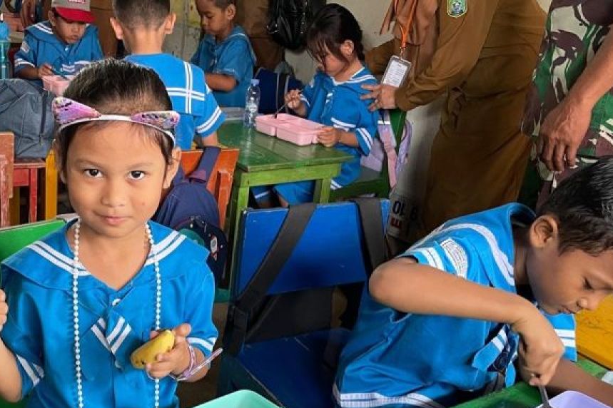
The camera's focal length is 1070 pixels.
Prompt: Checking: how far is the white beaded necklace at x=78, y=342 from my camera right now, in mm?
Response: 1381 mm

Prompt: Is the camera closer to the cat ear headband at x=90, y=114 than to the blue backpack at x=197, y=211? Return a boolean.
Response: True

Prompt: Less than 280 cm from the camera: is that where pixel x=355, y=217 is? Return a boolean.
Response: True

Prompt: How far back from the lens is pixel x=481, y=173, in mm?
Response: 3324 mm

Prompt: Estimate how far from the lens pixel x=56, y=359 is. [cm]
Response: 138.9 cm

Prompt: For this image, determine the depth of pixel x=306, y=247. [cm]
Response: 189.2 cm

